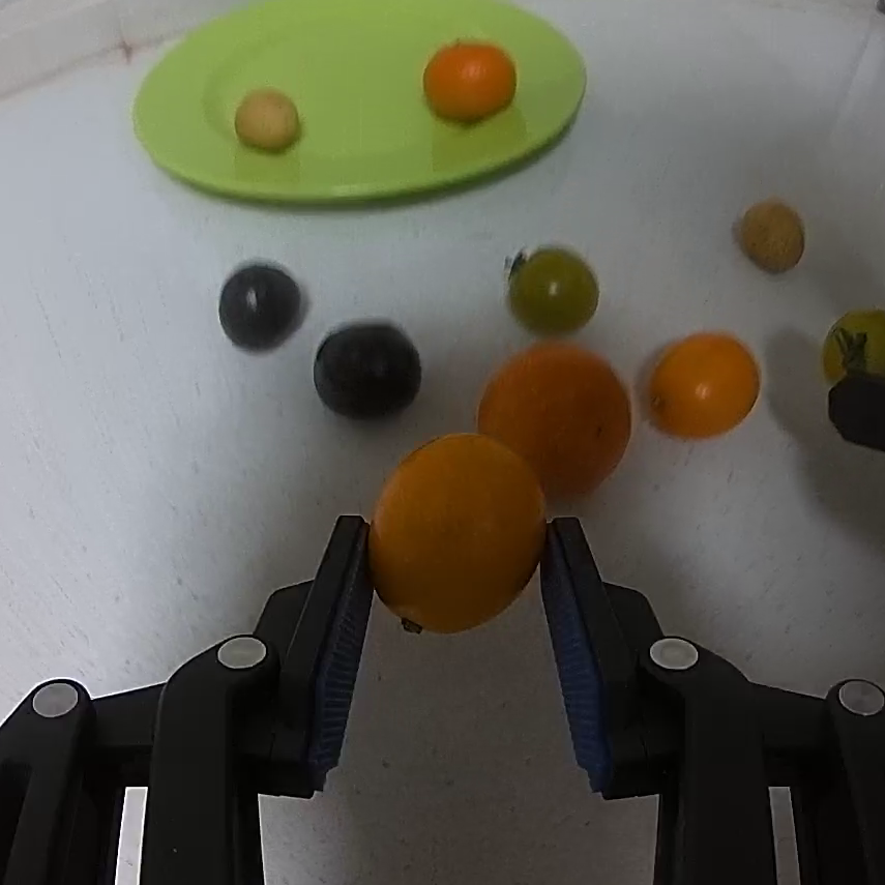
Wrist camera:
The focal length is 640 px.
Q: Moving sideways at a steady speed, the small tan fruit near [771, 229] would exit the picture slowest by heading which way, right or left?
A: left
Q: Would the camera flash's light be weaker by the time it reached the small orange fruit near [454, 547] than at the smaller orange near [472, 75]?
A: no
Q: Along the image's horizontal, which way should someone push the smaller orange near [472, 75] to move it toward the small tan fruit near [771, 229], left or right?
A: right
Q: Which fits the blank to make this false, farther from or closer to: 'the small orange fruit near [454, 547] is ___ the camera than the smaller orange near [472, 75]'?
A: farther from
